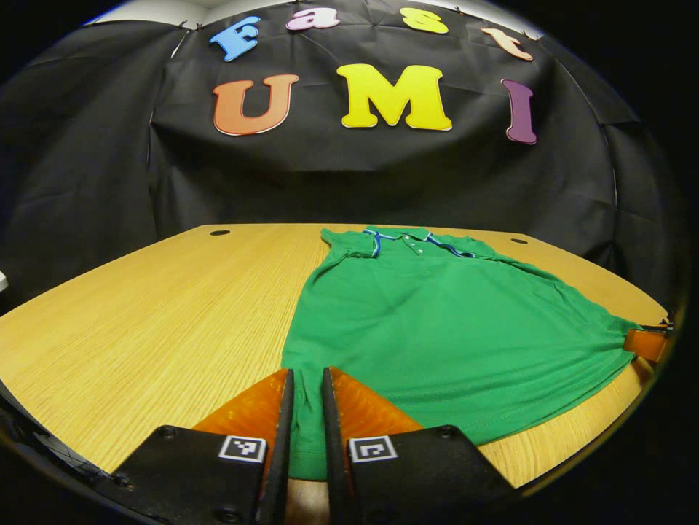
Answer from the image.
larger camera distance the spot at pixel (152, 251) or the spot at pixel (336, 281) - The spot at pixel (152, 251)
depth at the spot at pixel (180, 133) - 54 centimeters
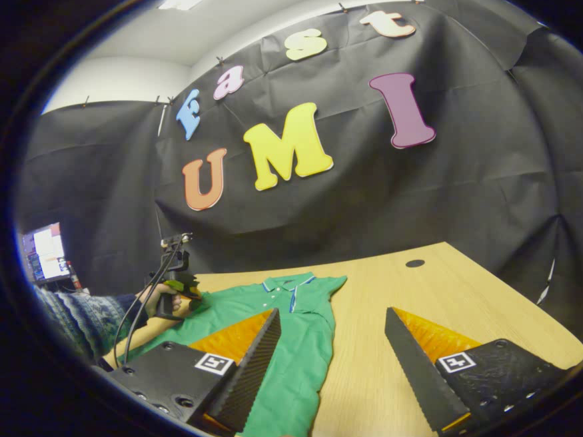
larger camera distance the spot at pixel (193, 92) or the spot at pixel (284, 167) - The spot at pixel (193, 92)
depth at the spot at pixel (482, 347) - 5 centimeters
